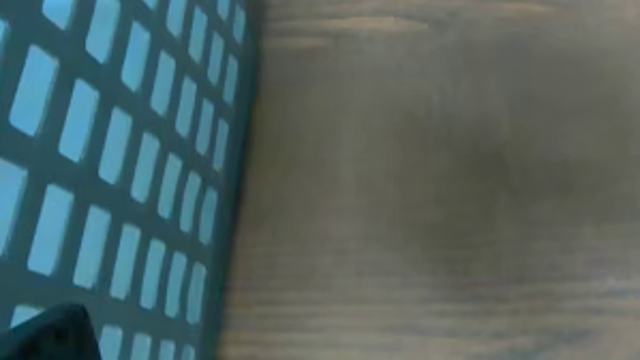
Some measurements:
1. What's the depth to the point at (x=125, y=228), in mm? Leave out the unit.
275
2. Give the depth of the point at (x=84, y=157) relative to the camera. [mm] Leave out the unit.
252
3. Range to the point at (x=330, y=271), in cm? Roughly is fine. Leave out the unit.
38
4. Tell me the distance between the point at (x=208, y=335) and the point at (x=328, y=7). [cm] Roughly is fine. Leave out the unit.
20
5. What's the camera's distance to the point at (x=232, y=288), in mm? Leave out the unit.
391
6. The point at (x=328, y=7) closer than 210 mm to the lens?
Nope
